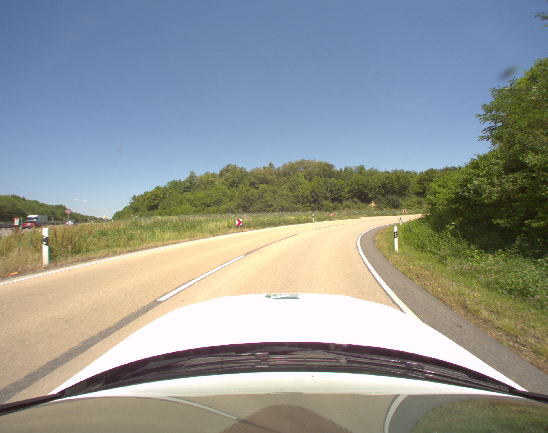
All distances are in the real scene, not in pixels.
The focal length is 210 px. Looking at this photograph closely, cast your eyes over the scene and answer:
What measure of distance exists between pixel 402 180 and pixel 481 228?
214 ft

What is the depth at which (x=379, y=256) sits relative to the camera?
25.0 feet

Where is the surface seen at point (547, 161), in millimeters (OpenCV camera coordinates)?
(7317, -1454, 5457)

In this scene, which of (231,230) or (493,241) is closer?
(493,241)

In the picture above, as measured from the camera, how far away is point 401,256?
7.32 m

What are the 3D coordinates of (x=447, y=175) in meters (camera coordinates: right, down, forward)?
(11.67, -2.72, 13.90)

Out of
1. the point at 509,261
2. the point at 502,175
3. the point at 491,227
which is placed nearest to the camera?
the point at 509,261

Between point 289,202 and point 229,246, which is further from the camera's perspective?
point 289,202

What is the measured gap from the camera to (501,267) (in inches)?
203

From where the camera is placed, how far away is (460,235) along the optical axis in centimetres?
853

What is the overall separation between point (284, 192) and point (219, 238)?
197 feet

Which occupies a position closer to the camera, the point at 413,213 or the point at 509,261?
the point at 509,261

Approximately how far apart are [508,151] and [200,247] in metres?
11.5

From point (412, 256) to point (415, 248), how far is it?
353cm

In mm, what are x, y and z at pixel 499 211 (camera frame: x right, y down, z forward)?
(7188, -156, 6588)

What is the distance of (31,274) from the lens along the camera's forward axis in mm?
5091

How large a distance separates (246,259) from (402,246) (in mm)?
6888

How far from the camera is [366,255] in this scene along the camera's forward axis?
7744 millimetres

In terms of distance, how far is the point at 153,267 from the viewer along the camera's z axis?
5765 mm

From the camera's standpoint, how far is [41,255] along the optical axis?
240 inches

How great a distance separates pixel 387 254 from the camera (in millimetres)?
7843

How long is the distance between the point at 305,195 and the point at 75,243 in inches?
2404

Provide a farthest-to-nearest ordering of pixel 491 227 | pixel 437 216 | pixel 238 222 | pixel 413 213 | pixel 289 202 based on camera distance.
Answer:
1. pixel 289 202
2. pixel 413 213
3. pixel 238 222
4. pixel 437 216
5. pixel 491 227
